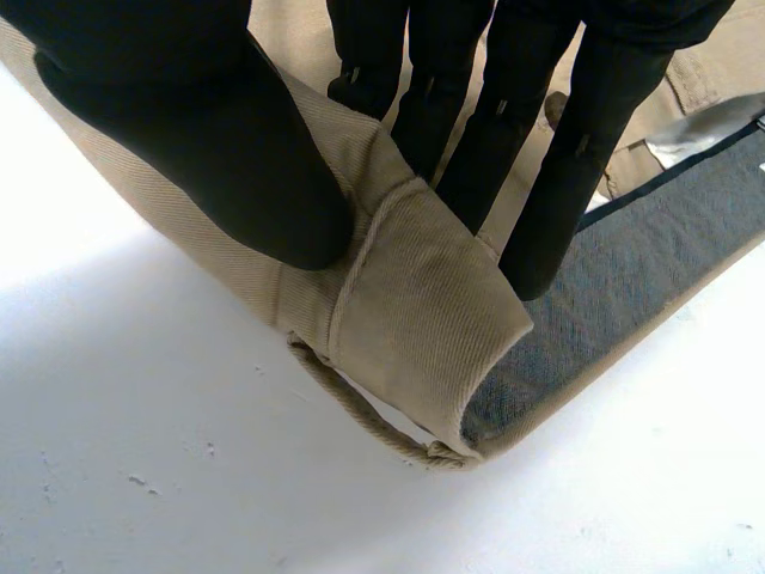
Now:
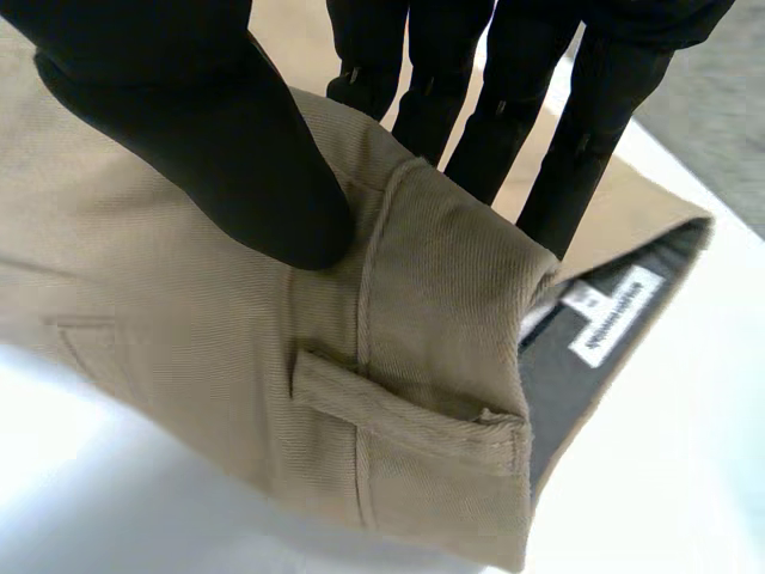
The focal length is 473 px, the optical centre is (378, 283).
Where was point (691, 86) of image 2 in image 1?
out of view
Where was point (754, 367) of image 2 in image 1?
out of view
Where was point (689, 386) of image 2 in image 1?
out of view
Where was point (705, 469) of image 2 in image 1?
out of view
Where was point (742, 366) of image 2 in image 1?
out of view
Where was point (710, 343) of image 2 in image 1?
out of view
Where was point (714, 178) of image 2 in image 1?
out of view
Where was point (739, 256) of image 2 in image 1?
out of view
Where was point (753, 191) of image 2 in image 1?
out of view
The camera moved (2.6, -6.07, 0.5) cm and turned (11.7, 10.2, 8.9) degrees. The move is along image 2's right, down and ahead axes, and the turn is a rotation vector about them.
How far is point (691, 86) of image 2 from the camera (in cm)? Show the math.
Match in image 1: out of view, so can't triangulate
Estimated depth: about 56.7 cm
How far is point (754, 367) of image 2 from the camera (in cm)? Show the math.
Match in image 1: out of view, so can't triangulate
Estimated depth: about 35.0 cm
